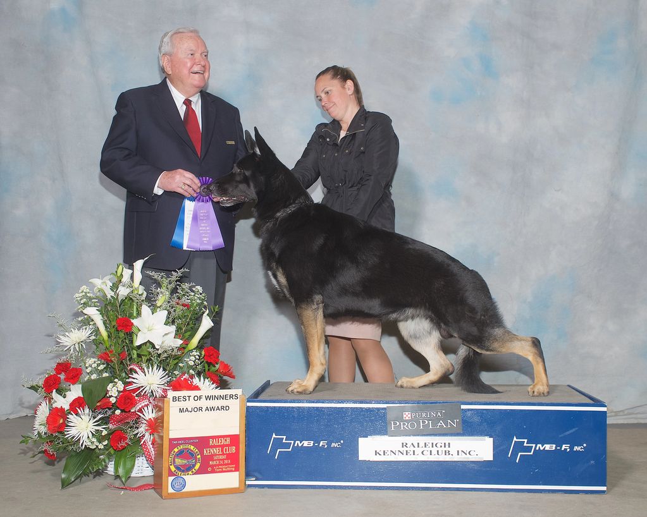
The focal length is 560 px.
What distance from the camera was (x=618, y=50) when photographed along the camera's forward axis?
4797mm

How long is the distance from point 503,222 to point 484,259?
1.20 ft

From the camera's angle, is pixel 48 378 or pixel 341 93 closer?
pixel 48 378

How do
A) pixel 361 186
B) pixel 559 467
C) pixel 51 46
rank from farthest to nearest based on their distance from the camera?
pixel 51 46
pixel 361 186
pixel 559 467

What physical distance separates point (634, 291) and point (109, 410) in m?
4.27

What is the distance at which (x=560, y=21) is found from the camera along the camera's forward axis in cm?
482

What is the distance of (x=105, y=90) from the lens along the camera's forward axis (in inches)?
191

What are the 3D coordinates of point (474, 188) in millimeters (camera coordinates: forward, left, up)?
(4926, -1327, 619)

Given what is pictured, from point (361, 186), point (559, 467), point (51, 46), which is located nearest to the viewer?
point (559, 467)

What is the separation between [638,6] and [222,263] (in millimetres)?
4096

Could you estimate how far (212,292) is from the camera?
4055 millimetres

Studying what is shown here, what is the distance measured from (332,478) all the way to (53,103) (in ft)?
12.9

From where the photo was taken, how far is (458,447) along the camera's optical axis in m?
2.96

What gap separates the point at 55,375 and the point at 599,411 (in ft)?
9.92

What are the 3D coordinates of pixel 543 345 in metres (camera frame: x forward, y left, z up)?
(4.88, -1.92, -0.76)

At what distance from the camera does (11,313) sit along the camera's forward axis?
4875 mm

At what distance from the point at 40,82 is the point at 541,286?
470cm

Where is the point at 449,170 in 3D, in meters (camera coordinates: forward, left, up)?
(4.93, -1.11, 0.78)

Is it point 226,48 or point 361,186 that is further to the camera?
point 226,48

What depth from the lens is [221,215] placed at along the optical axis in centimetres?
410

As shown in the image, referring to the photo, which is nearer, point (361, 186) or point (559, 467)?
point (559, 467)

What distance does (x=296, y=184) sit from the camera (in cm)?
369

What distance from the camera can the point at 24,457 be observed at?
373 centimetres
